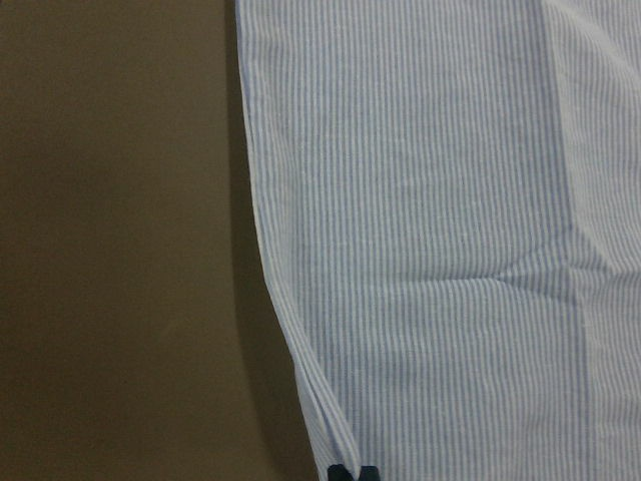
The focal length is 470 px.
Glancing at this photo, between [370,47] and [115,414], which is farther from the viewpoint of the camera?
[370,47]

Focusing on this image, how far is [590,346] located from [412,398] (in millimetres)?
78

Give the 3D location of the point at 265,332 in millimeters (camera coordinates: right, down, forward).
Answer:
(-20, 33, 171)

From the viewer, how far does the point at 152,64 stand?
181 millimetres

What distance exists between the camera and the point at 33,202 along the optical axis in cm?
16.7

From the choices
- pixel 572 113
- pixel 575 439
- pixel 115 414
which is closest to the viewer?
pixel 115 414

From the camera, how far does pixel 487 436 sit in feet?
0.573

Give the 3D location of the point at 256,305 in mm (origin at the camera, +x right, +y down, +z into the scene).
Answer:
(-24, 23, 172)

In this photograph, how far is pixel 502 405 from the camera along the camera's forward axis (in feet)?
0.580

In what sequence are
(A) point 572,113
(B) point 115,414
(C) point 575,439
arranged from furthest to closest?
(A) point 572,113 → (C) point 575,439 → (B) point 115,414

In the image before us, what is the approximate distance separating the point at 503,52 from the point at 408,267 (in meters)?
0.106

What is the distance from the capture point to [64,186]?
0.555ft

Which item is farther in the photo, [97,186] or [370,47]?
[370,47]

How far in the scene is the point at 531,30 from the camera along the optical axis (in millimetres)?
206

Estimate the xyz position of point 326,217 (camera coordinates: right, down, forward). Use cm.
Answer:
(0.2, -1.0, 18.1)

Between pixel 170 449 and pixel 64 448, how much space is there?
0.035 metres

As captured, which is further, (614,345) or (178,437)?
(614,345)

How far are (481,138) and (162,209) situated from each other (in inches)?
5.19

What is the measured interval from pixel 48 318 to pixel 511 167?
18.7 cm

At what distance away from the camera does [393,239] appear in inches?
7.19

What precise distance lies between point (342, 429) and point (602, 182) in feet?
0.498

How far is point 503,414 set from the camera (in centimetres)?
17.6

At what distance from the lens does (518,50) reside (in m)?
0.205
